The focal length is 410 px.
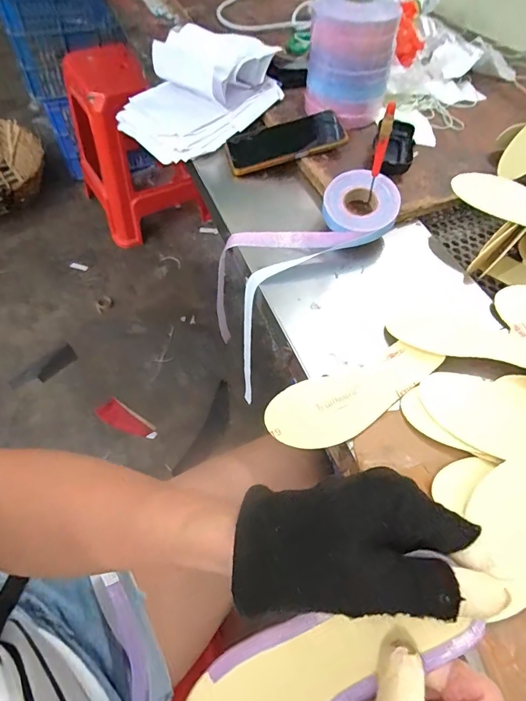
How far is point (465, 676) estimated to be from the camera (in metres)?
0.177

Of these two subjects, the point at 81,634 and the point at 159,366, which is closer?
the point at 81,634

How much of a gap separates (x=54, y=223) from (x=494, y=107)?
139.7 centimetres

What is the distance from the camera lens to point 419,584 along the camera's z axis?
17.2 cm

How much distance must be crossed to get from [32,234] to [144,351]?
2.184 ft

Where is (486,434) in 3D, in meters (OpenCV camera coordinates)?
(0.194, 0.073, 0.356)

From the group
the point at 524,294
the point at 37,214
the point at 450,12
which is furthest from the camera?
the point at 37,214

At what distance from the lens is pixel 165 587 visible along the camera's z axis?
39.1cm

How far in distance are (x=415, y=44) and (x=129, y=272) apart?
3.455 feet

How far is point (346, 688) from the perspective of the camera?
19.8 centimetres

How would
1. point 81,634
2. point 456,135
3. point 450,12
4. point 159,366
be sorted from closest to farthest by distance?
point 81,634 < point 456,135 < point 450,12 < point 159,366

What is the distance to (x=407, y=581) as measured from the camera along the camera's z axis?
174mm

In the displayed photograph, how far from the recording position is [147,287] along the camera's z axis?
137.0 centimetres

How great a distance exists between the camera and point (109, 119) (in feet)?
3.976

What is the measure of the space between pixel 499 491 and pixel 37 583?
407 mm

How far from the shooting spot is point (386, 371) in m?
0.396

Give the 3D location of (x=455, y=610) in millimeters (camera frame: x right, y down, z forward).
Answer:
(80, 108, 170)

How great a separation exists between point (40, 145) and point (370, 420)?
1.725 m

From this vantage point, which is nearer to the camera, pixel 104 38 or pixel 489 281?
pixel 489 281

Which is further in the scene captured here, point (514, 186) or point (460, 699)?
point (514, 186)

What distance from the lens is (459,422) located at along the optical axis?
1.197 feet

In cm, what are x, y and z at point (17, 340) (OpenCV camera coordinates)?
(-76.1, -3.0, 126.8)

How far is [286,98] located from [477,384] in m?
0.531
